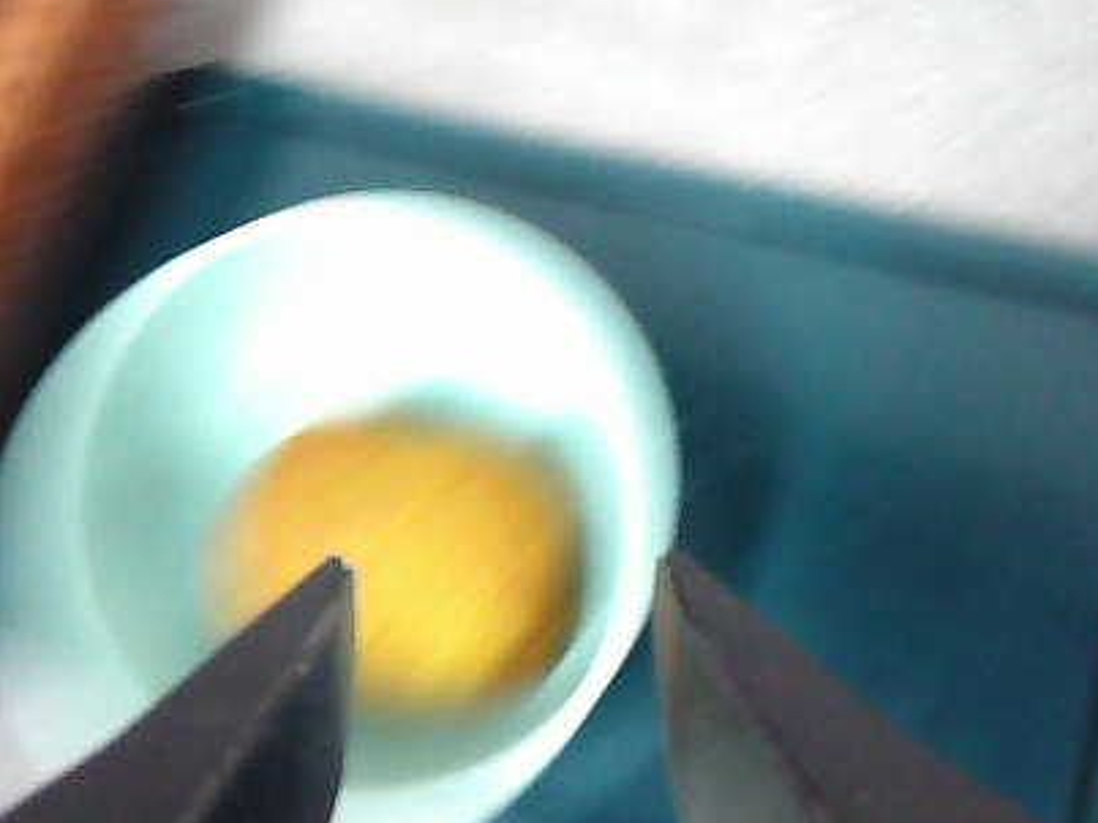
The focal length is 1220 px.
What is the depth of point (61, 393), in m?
0.242
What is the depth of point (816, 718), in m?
0.088
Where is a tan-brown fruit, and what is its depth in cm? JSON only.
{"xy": [401, 560], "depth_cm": 23.0}
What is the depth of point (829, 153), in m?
0.281
